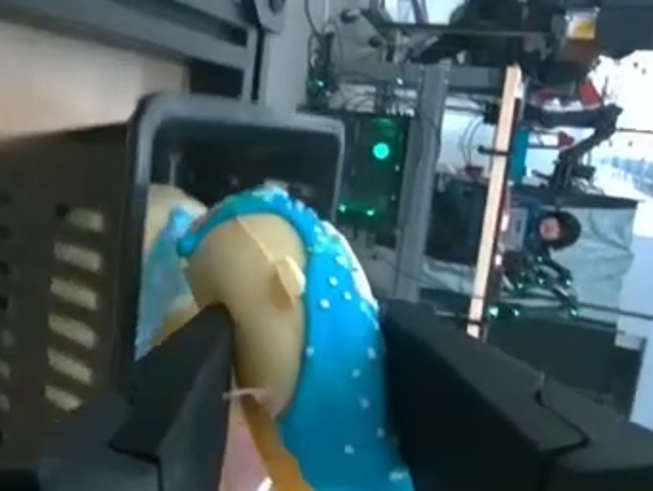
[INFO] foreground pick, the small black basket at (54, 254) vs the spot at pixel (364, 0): the small black basket at (54, 254)
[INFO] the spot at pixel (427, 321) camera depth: 0.099 m
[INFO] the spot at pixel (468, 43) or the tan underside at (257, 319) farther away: the spot at pixel (468, 43)
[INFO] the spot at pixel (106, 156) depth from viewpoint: 0.100 m
